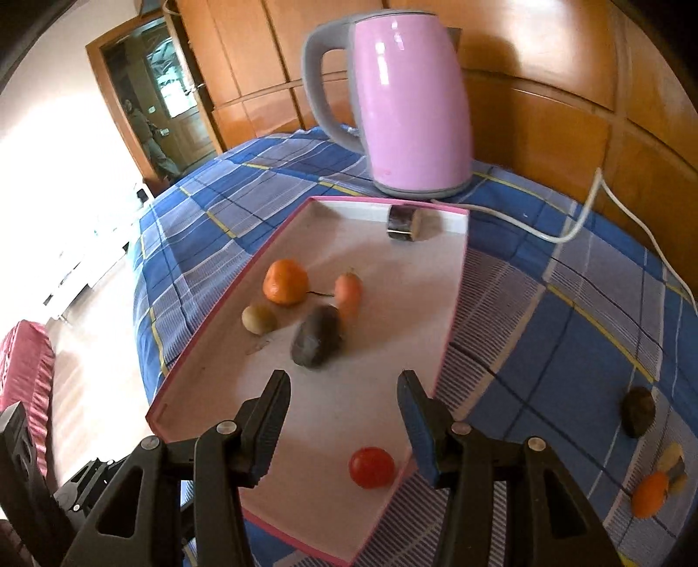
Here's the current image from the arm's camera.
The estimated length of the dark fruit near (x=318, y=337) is 0.05m.
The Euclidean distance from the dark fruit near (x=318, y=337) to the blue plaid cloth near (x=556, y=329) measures 0.19m.
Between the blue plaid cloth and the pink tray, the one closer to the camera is the pink tray.
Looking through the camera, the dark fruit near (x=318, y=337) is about 0.18m away.
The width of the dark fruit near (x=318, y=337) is 0.03m.
